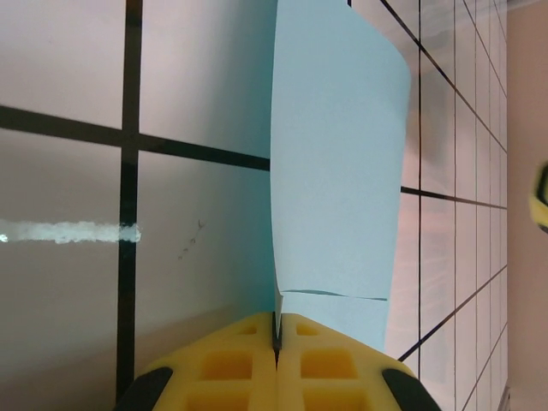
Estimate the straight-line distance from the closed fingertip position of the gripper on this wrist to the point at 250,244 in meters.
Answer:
0.026

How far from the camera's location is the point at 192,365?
6.5cm

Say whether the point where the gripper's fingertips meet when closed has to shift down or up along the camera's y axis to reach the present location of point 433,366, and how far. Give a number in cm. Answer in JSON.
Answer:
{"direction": "down", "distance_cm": 8.3}

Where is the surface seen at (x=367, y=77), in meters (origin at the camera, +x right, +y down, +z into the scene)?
(0.042, -0.057, 0.147)

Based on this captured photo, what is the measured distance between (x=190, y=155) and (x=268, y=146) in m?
0.031

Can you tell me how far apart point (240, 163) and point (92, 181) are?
0.042 m

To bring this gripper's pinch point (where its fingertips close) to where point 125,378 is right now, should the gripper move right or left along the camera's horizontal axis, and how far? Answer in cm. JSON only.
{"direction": "left", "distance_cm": 3.4}

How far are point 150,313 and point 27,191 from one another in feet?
0.119

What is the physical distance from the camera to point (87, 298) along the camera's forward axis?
0.068 m

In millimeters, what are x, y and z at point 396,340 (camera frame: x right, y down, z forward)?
(72, 76, 194)

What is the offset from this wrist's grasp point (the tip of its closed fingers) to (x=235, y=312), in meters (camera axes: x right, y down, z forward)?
(-0.012, -0.004, 0.004)

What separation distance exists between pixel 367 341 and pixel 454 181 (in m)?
0.209

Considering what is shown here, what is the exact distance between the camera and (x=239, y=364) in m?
0.072

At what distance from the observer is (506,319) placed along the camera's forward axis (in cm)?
58.9

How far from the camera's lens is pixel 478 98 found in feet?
1.293

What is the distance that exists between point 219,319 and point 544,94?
74.5 centimetres

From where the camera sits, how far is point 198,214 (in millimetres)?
88

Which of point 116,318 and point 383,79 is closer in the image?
point 116,318

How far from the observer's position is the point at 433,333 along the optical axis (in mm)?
249

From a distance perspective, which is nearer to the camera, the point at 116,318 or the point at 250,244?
the point at 116,318

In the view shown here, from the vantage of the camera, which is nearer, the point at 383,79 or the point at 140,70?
the point at 140,70

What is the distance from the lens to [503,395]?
547 mm

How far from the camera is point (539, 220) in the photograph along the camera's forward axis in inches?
5.92

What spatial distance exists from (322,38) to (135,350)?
117mm

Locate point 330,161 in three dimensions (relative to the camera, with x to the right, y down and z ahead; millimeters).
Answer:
(22, -17, 128)

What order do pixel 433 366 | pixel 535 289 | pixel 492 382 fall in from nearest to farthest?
pixel 433 366 < pixel 492 382 < pixel 535 289

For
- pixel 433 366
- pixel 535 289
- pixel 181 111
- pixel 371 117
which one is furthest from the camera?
pixel 535 289
